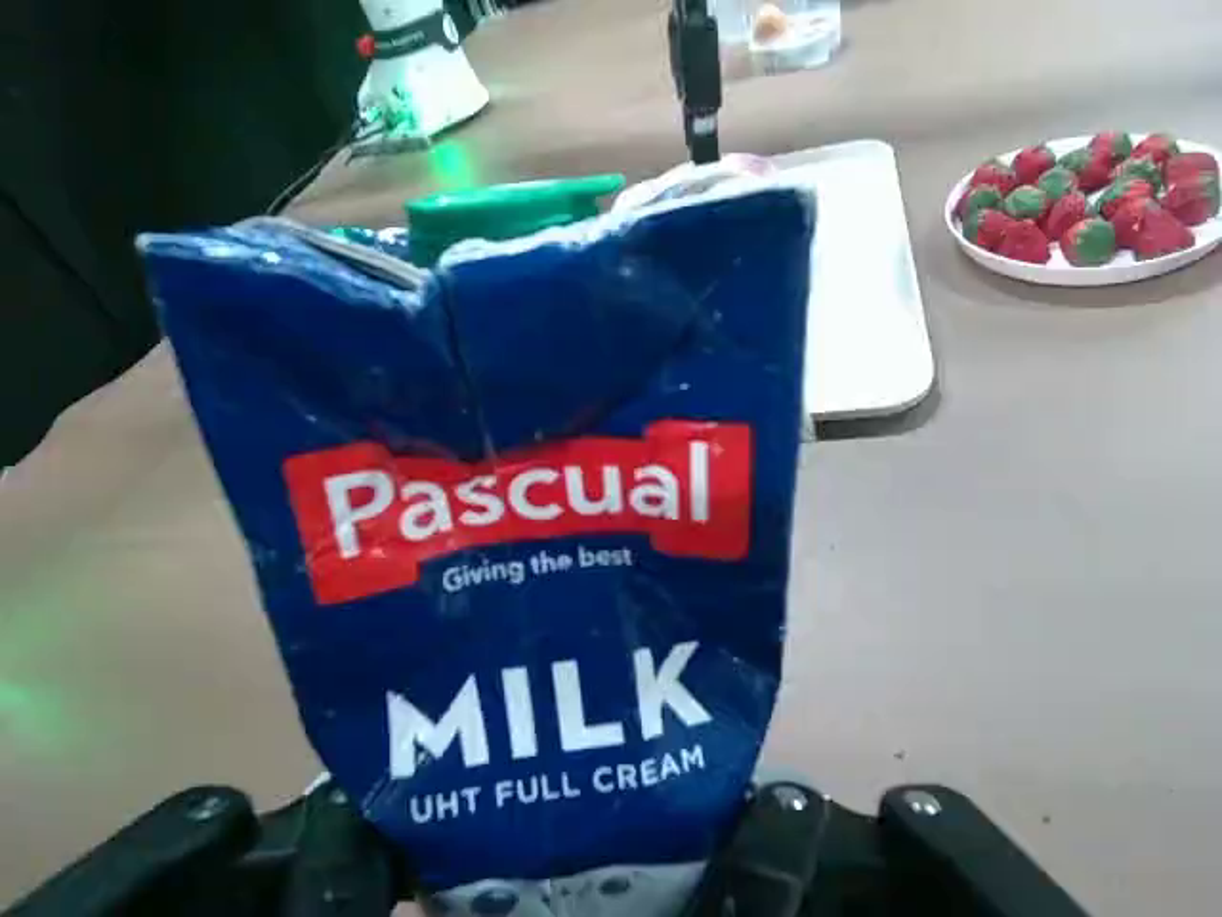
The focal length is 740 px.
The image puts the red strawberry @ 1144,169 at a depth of fifty centimetres.
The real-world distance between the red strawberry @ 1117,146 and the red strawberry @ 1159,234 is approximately eleven centimetres.
